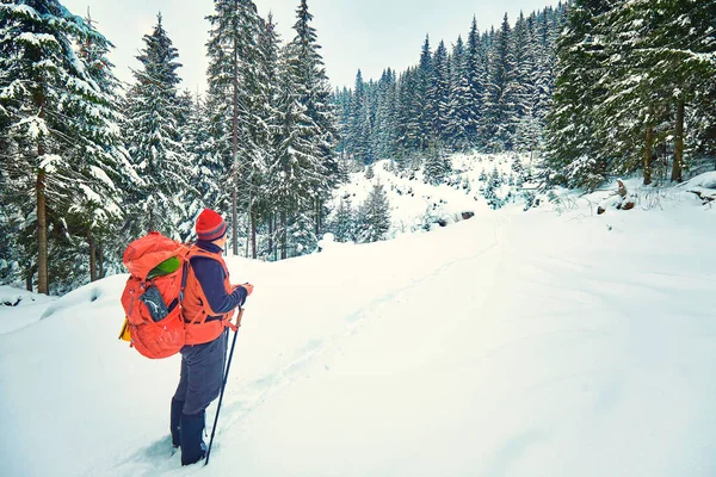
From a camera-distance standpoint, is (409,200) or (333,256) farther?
(409,200)

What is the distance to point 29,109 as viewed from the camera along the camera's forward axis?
976cm

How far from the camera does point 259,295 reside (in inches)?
253

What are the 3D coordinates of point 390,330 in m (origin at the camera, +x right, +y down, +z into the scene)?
(0.53, 1.51, 4.84)

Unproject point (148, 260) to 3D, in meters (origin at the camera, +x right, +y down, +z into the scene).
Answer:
(-1.59, 0.17, 2.26)

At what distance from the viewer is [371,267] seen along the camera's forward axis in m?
8.61

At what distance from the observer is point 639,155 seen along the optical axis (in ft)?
36.7

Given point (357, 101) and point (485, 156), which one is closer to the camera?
point (485, 156)

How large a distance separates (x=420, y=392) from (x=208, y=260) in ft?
8.25

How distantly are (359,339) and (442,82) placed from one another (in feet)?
179

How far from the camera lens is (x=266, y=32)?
19.8 meters

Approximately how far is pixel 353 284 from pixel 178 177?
14.9 m

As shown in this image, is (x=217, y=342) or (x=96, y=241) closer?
(x=217, y=342)

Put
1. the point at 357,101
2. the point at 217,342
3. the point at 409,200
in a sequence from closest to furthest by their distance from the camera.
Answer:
the point at 217,342 → the point at 409,200 → the point at 357,101

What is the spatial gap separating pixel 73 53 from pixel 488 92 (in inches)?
1900

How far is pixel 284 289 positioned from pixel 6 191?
1251cm

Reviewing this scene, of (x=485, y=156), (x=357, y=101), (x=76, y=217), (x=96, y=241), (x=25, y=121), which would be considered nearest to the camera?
(x=25, y=121)

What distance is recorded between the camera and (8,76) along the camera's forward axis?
923cm

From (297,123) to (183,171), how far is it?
25.9ft

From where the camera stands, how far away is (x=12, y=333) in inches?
195

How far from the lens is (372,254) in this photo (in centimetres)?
1007

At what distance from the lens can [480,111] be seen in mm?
48781

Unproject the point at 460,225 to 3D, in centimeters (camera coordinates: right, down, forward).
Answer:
(517, -63, 1504)
